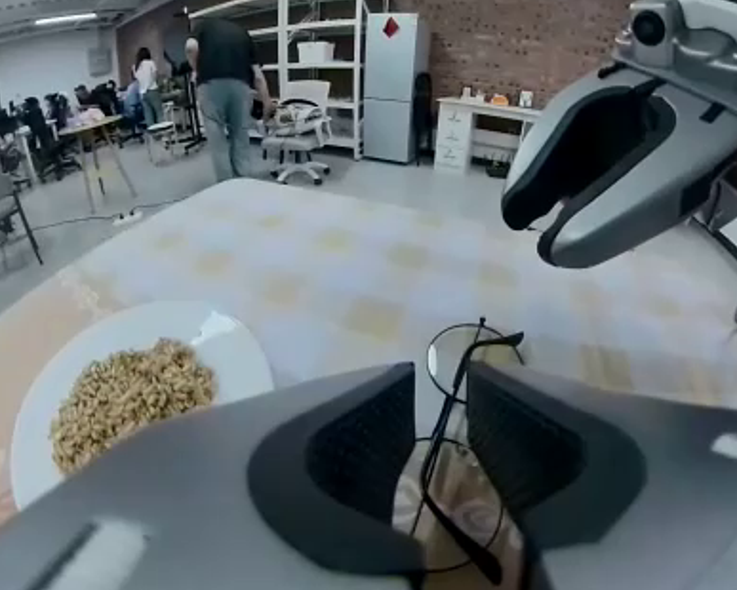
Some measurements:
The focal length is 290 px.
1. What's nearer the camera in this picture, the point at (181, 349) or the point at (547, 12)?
point at (181, 349)
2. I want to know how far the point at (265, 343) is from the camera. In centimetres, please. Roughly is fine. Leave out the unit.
18
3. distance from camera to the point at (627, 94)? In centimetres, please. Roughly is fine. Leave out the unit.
8
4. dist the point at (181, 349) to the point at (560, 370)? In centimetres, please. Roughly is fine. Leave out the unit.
21
